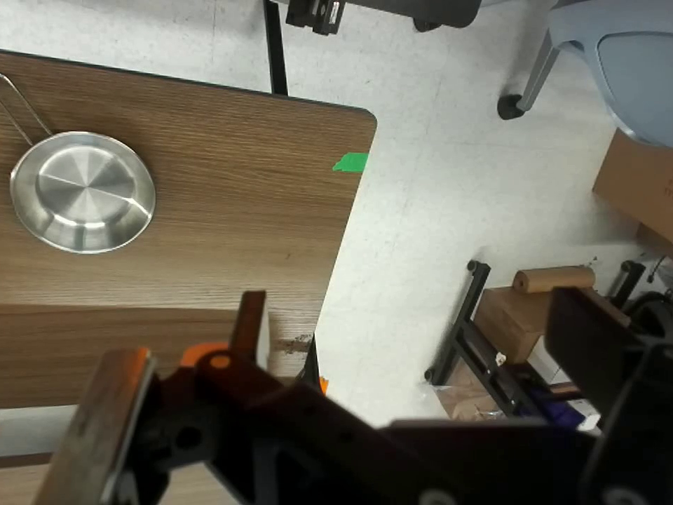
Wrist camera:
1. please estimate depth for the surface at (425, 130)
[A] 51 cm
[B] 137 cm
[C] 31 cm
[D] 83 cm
[B] 137 cm
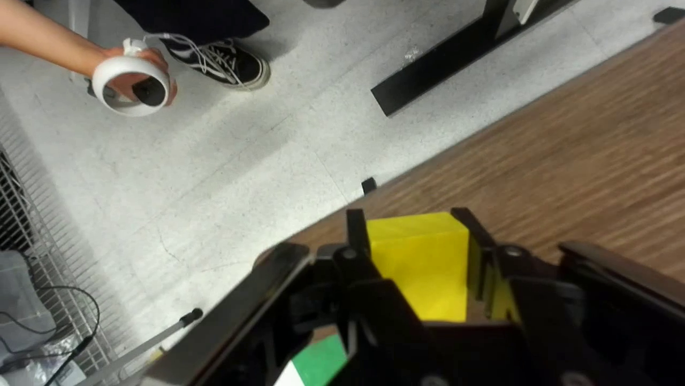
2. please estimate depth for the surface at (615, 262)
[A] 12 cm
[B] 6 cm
[A] 12 cm
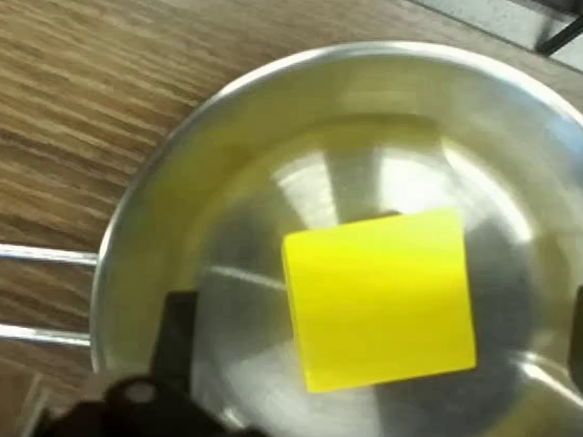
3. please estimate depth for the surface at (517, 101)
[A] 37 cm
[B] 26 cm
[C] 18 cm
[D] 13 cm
[C] 18 cm
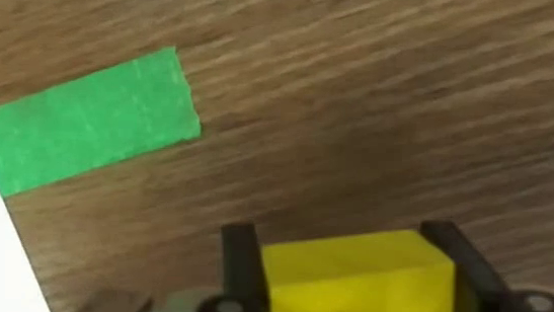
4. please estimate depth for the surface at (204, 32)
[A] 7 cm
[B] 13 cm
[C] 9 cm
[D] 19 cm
[D] 19 cm
